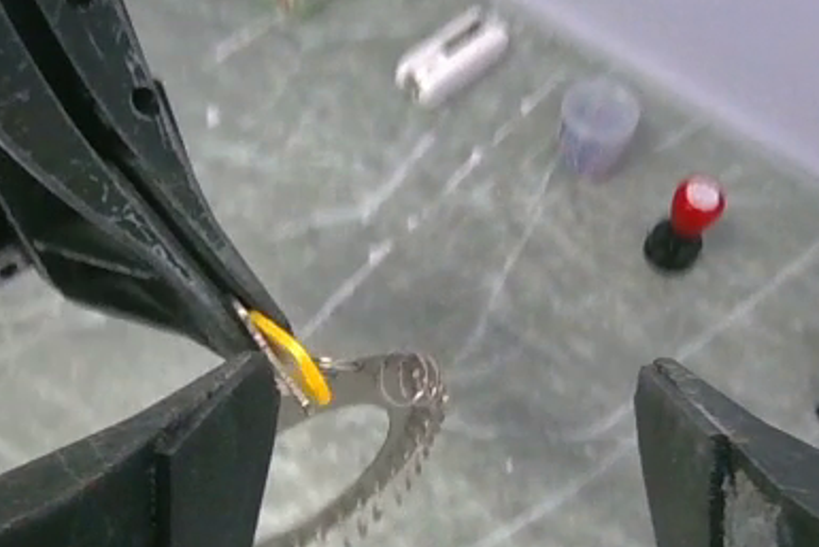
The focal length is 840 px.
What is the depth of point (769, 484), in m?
0.085
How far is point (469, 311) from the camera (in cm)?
58.9
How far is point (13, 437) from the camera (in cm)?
49.9
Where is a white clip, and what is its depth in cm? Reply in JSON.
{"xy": [469, 43], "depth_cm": 69.6}
